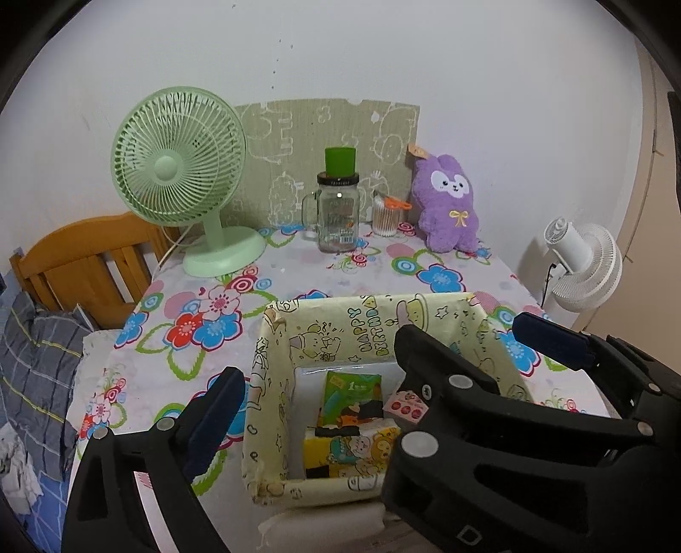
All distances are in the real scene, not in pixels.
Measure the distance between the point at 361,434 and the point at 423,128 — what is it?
57.2cm

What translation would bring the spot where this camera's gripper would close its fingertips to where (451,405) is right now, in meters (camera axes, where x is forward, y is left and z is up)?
(-0.074, -0.027, 0.008)

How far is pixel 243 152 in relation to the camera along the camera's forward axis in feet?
0.98

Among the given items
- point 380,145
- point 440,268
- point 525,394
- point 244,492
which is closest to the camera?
point 525,394

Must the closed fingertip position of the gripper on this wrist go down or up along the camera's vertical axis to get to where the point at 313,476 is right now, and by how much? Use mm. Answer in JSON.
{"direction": "down", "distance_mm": 98}

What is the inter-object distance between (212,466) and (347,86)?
629 millimetres

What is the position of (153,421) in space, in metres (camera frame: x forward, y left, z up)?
(0.211, 0.211, -0.139)

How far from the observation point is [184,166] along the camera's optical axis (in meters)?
0.26

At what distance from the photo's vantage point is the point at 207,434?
75 mm

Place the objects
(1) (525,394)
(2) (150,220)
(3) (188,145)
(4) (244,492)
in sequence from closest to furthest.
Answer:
1. (1) (525,394)
2. (4) (244,492)
3. (3) (188,145)
4. (2) (150,220)

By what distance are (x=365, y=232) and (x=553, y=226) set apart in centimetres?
54.2

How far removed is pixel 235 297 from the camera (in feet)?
1.23

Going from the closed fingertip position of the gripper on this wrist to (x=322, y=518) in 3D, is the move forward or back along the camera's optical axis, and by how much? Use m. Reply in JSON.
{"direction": "back", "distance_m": 0.029}

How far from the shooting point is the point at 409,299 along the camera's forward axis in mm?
229

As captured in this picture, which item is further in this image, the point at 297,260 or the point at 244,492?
the point at 297,260

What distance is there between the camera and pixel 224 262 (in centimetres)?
42.6

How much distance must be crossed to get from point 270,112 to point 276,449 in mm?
548

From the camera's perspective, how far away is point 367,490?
10.7 cm

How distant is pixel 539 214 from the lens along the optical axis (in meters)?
0.62

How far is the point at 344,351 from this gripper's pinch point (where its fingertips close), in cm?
12.5

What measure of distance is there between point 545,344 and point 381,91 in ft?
1.75

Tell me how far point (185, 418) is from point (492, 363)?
21.4 centimetres

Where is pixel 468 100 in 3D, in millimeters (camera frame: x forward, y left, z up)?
(417, -284, 445)

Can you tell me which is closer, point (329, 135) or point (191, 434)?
point (191, 434)

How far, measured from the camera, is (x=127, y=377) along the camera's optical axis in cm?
24.8

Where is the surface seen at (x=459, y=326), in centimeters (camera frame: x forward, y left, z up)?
(24.5, -11.8, -3.0)
